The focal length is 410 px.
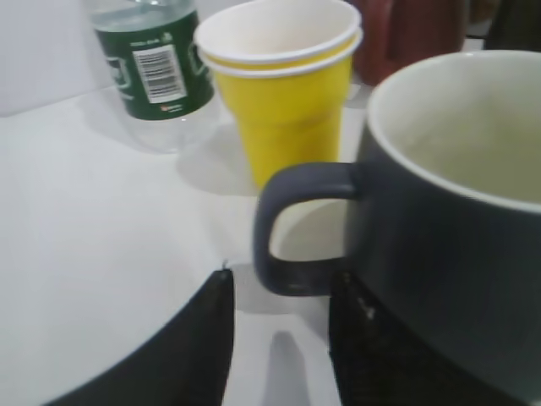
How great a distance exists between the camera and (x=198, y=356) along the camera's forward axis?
0.250 ft

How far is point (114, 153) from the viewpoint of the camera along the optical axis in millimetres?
266

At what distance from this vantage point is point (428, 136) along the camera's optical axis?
0.442ft

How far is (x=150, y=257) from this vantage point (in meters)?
0.194

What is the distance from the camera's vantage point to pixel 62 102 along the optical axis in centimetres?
33.1

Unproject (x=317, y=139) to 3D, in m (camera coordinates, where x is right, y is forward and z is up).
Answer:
(0.021, 0.191, 0.023)

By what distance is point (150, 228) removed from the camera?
209mm

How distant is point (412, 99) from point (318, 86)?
0.048 meters

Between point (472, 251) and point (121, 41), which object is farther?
point (121, 41)

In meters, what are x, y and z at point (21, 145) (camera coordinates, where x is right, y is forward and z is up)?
(-0.170, 0.286, 0.030)

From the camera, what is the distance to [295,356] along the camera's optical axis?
15.0 cm

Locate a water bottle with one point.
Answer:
[156,68]

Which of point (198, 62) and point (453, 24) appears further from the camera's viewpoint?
point (453, 24)

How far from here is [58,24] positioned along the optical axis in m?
0.307

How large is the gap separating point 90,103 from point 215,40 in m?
0.177

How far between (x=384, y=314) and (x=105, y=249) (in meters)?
0.151

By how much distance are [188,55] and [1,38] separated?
16.3 centimetres

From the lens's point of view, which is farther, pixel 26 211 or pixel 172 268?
pixel 26 211
